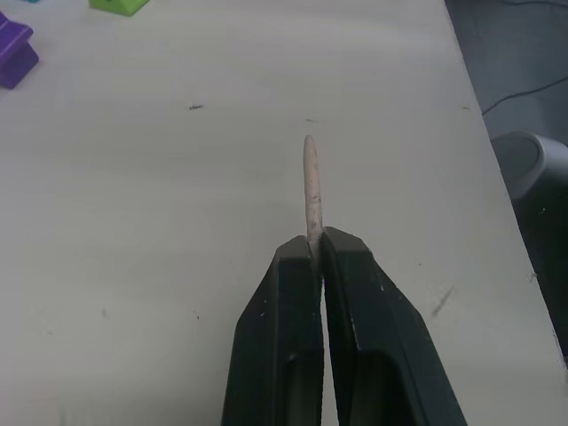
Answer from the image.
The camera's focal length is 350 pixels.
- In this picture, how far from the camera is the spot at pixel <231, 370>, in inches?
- 2.4 in
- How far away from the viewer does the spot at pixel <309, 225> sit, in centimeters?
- 10.0 cm
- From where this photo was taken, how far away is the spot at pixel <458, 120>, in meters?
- 0.201 m
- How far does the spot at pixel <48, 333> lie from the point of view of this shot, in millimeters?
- 122 mm
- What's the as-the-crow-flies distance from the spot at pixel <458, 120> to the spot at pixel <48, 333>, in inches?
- 8.8 in
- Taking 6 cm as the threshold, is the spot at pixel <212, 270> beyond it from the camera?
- yes
